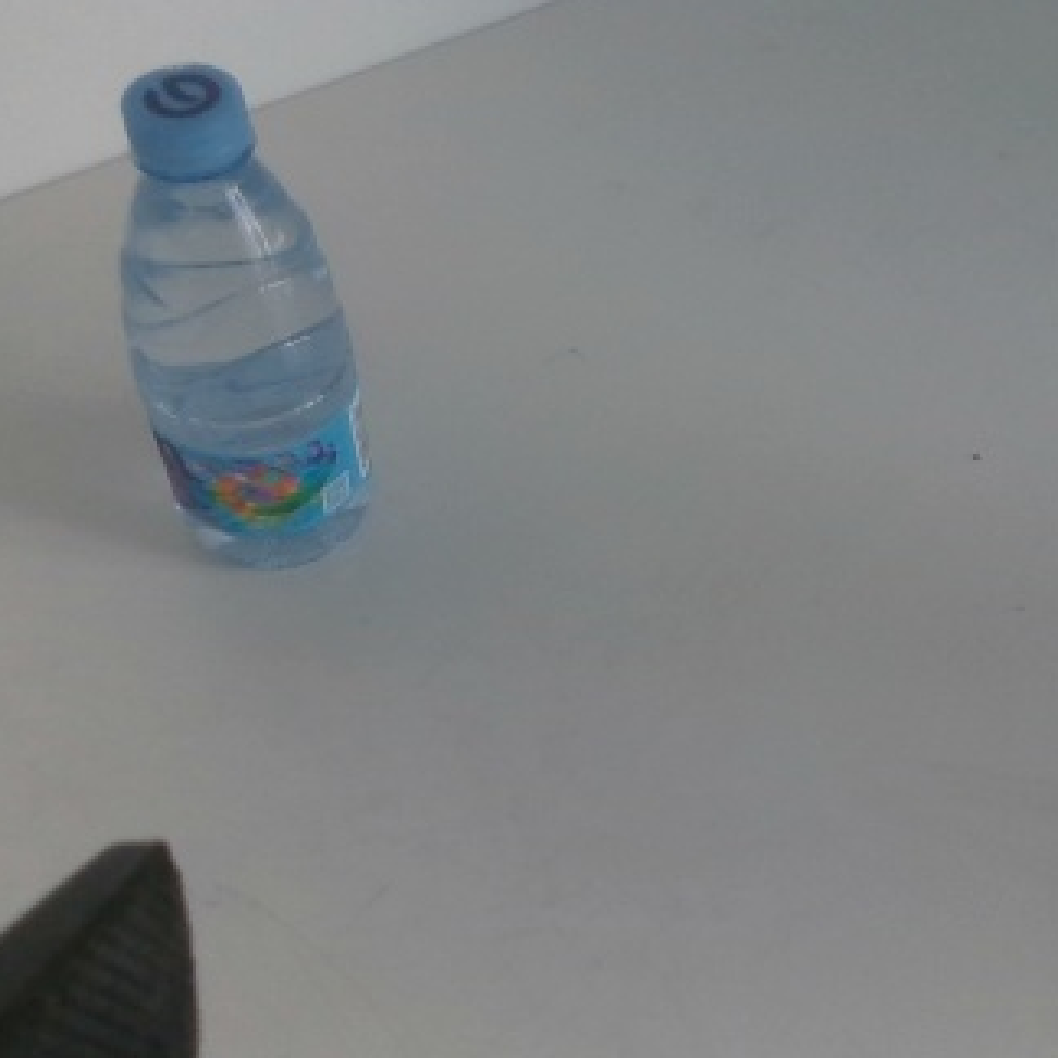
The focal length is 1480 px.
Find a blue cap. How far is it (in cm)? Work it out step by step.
Position in the image: (184, 106)
Opposite edges: (128, 137), (245, 108)
Span in pixels = sqrt((245 - 128)^2 + (137 - 108)^2) = 121 px
True span: about 3.1 cm
Distance = focal length * true span / span in pixels = 1480 * 3.1 / 121 = 37.9 cm
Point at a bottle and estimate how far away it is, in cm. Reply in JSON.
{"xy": [240, 347], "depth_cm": 41.1}
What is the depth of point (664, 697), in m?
0.454
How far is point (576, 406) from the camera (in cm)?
54.6
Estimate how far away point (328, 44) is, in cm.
65.6
